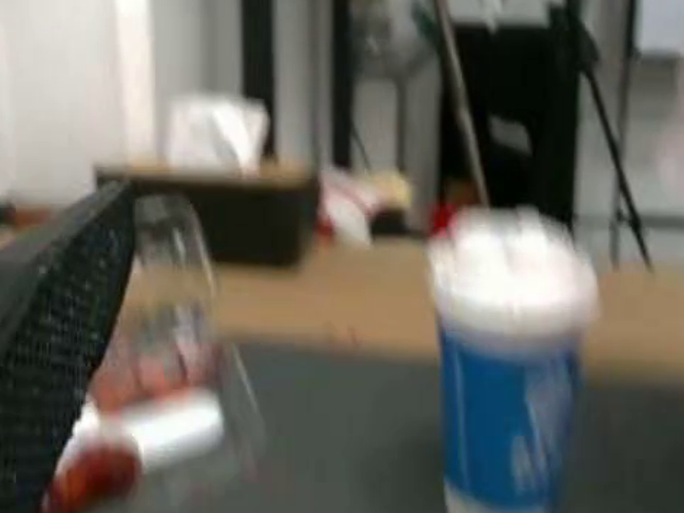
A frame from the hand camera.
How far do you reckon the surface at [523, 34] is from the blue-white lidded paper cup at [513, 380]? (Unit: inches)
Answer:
Close to 99.2 inches.
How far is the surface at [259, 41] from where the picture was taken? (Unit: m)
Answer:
About 0.968 metres from the camera.
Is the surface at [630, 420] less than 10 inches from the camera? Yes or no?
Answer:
no
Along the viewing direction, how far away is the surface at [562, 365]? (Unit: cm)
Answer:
I'd estimate 36.5 centimetres.
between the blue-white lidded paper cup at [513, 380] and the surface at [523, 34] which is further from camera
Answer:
The surface at [523, 34].
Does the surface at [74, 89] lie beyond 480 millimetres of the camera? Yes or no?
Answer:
yes
